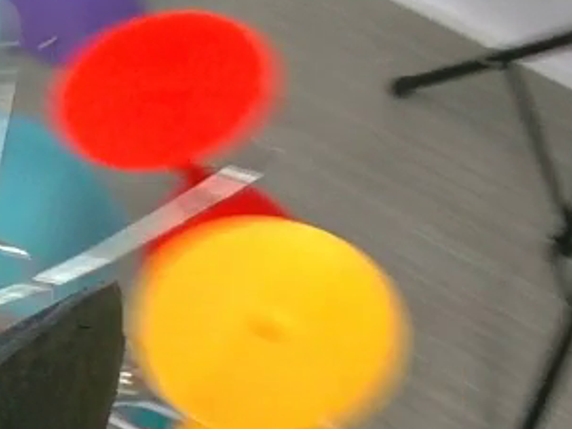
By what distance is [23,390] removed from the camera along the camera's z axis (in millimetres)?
112

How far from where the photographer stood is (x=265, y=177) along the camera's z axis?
26.57 inches

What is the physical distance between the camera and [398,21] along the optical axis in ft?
2.52

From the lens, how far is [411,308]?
0.61 meters

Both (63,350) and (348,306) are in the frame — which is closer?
(63,350)

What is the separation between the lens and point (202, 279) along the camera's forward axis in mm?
250

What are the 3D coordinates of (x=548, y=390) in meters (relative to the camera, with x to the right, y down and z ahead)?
(0.161, 0.108, 0.491)

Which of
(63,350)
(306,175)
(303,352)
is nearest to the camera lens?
(63,350)

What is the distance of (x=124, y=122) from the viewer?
0.29 metres

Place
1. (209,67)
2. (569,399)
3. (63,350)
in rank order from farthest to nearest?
1. (569,399)
2. (209,67)
3. (63,350)

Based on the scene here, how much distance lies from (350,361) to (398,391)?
1.194 ft

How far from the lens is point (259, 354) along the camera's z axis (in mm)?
236

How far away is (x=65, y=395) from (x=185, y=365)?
108mm

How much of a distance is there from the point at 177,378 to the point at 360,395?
51 millimetres

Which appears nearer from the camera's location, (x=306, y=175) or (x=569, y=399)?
(x=569, y=399)

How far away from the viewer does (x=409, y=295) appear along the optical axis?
0.62 metres

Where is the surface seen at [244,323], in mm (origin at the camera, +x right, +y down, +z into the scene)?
(-11, 32, 241)

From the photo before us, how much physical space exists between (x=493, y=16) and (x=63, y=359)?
0.70 m

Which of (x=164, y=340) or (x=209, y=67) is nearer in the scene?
(x=164, y=340)

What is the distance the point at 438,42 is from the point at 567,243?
0.24 metres

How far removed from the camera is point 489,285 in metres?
0.63

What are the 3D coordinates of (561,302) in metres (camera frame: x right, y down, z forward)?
(0.213, 0.068, 0.618)

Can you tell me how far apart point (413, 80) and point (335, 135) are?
8.1 cm
